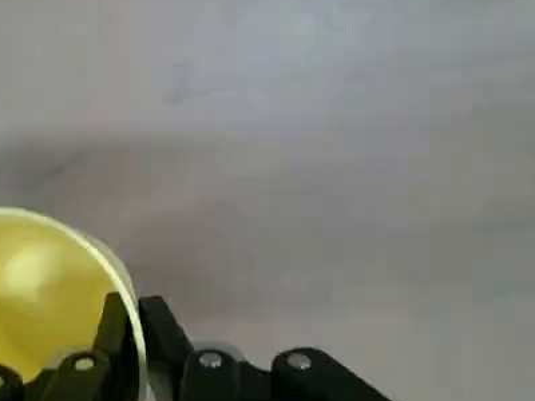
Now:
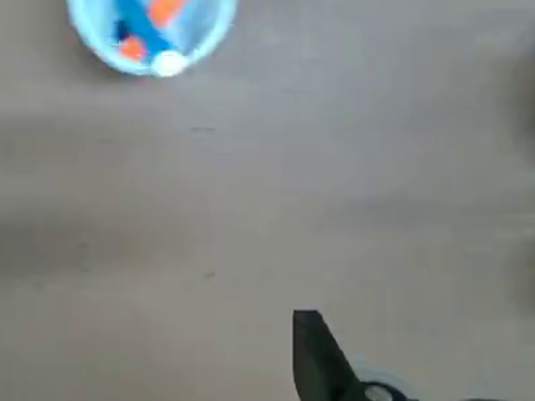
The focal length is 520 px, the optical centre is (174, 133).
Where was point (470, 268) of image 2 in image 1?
[480, 155]
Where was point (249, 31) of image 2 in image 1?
out of view
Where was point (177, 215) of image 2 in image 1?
[2, 77]
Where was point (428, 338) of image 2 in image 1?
[415, 269]
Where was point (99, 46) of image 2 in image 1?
out of view
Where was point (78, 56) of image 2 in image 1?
out of view
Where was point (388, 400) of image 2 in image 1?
on the gripper
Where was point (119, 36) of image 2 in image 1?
out of view
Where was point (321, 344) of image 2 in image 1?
on the gripper
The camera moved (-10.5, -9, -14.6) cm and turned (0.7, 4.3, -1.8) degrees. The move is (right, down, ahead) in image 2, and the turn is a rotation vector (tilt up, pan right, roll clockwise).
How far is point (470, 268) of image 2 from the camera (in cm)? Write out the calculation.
In image 1: (480, 155)
Lens distortion: small
Corrected for the turn = (480, 155) rotated by (-0.7, -4.3, 1.8) degrees = (429, 169)
Shift in y = 169 - 268 = -99 px
Pixels from centre = 169 - 133 = 36 px
Depth = (focal length × move down - pixels from centre × move ahead) / shift = (520 × (-9) - 36 × (-14.6)) / (-99) = (-4680 - (-525.6)) / (-99) = -4154.4 / (-99) = 42.0 cm
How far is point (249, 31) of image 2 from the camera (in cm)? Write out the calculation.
In image 1: out of view, so can't triangulate
Estimated depth ≈ 38.8 cm
